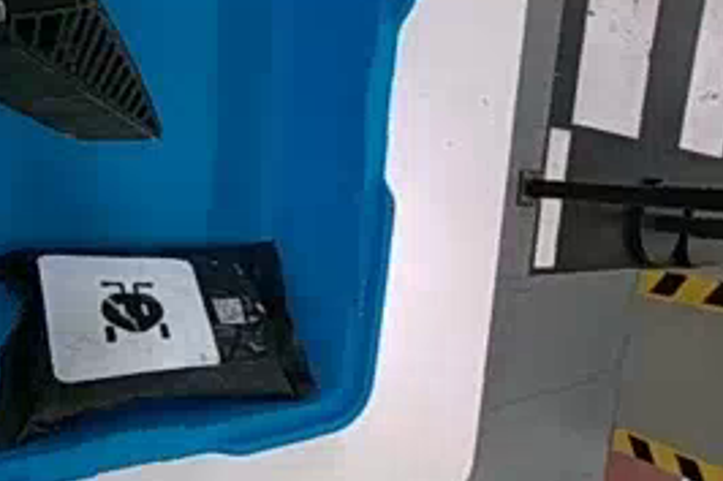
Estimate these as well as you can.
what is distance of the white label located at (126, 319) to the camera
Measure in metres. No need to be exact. The camera is 0.24 metres from the white label located at (126, 319).
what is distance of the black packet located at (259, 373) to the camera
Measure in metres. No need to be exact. The camera is 0.27 metres from the black packet located at (259, 373).
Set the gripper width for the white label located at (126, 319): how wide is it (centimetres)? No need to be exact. Close to 6 centimetres.
